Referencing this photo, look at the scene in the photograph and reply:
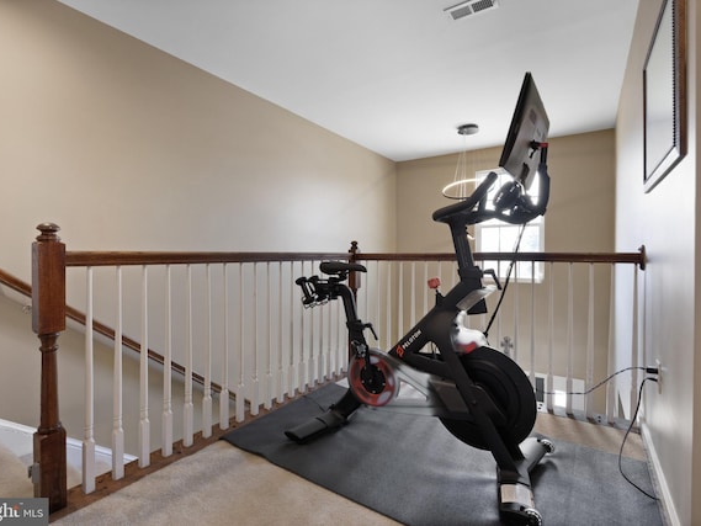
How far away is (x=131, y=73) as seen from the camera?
2522 millimetres

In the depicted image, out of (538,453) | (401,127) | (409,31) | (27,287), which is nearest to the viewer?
(538,453)

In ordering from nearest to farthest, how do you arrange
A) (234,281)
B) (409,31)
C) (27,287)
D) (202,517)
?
(202,517) → (27,287) → (409,31) → (234,281)

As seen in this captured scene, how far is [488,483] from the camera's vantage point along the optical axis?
1.51 m

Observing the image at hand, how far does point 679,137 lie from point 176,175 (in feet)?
9.49

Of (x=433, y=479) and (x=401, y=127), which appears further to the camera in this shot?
(x=401, y=127)

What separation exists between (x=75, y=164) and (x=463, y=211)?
7.61 feet

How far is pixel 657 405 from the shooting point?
5.21ft

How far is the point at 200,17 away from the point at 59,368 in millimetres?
2308

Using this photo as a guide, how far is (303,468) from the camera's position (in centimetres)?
165

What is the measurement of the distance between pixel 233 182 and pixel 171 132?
0.61 m

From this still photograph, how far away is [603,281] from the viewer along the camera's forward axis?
4204mm

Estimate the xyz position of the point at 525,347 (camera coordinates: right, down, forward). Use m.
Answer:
(2.29, 1.11, 4.73)

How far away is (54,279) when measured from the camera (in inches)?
53.1

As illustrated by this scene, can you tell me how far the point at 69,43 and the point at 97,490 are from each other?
245cm

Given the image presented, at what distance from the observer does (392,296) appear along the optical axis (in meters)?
5.36

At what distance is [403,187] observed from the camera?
5.66 m

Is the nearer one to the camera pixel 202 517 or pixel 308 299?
pixel 202 517

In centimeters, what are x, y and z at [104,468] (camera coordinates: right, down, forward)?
(-141, 118, 212)

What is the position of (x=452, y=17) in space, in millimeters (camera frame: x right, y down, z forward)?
(644, -1539, 2284)

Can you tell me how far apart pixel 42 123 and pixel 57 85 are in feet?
0.83

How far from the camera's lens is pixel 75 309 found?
2225 millimetres

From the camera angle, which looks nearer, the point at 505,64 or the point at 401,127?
the point at 505,64
